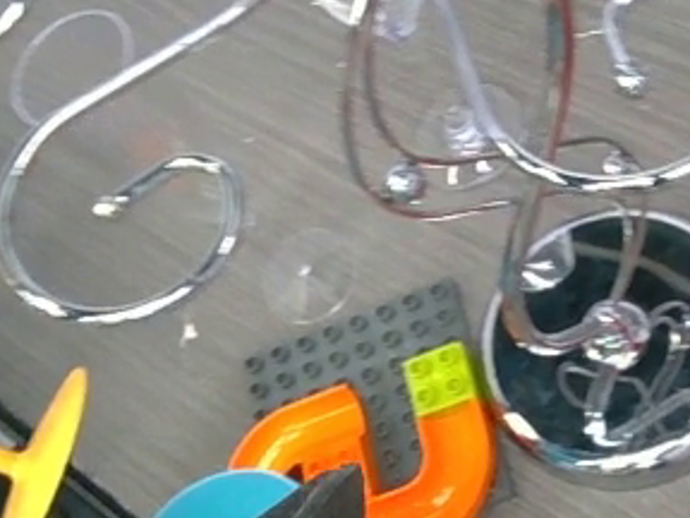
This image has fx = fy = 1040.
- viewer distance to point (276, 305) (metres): 0.614
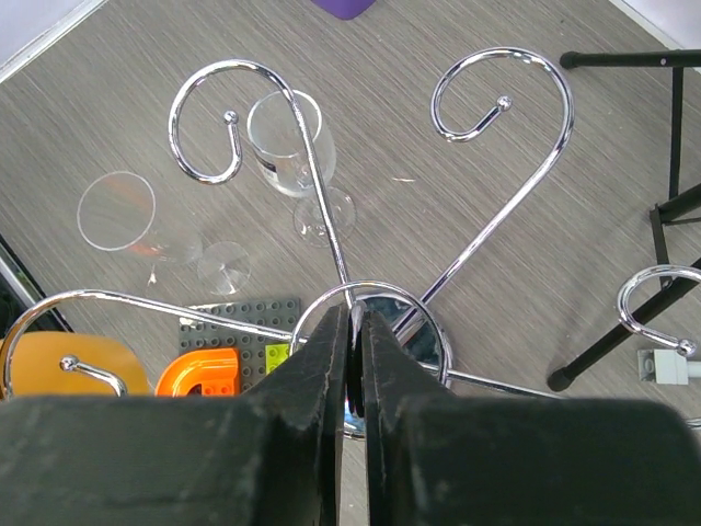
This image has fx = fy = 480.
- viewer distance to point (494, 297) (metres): 0.486
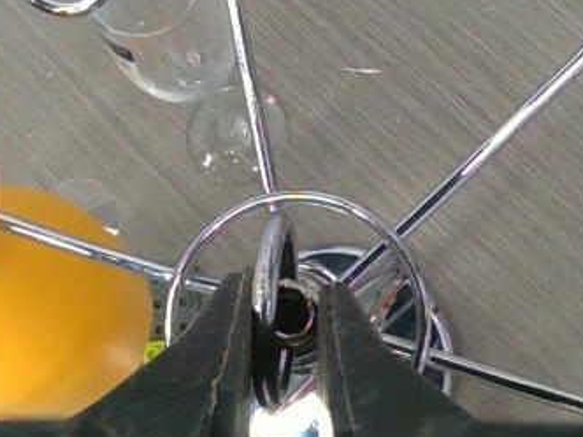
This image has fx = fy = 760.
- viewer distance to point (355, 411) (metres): 0.083
